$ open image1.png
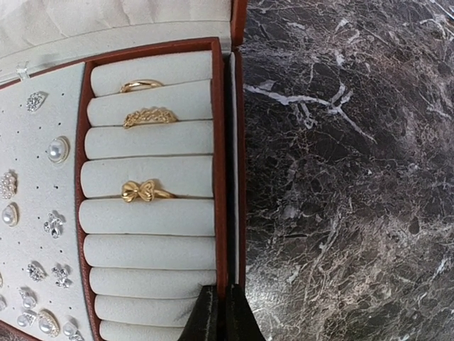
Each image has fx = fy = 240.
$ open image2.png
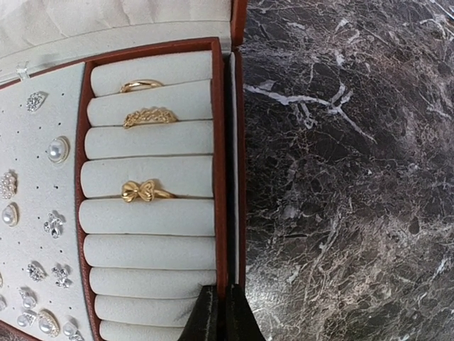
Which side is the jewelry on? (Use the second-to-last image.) Left
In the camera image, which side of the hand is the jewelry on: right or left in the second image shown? Left
